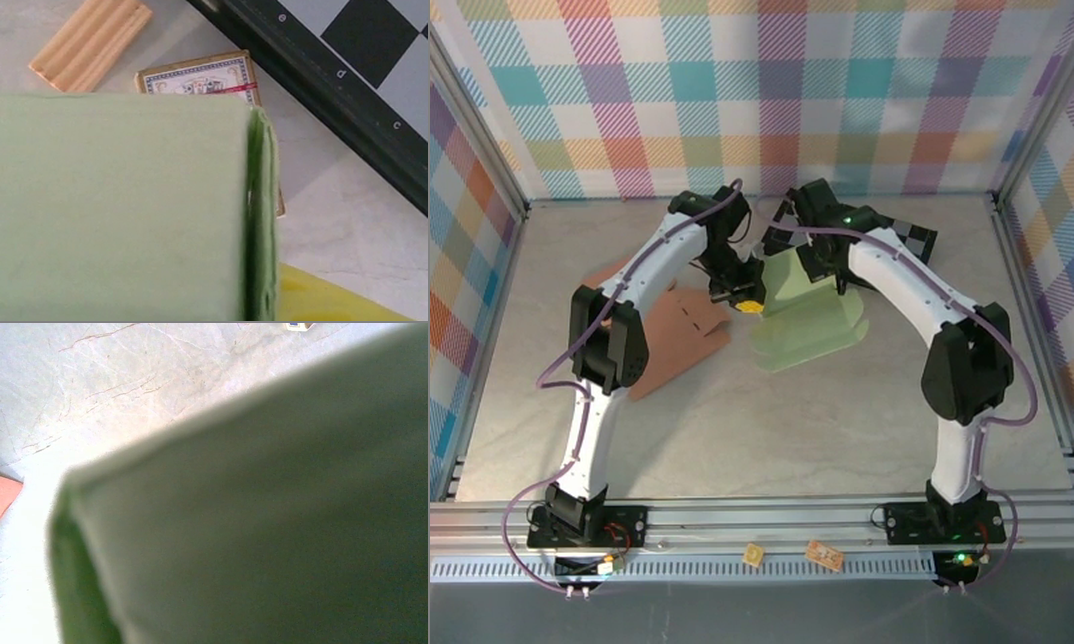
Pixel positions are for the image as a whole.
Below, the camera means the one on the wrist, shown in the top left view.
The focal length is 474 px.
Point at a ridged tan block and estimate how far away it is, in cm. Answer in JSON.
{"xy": [93, 35], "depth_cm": 23.0}
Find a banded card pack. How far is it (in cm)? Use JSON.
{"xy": [202, 76], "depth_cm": 23.7}
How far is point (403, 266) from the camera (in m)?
0.279
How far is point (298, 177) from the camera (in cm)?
26.7
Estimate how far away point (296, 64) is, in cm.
22.7
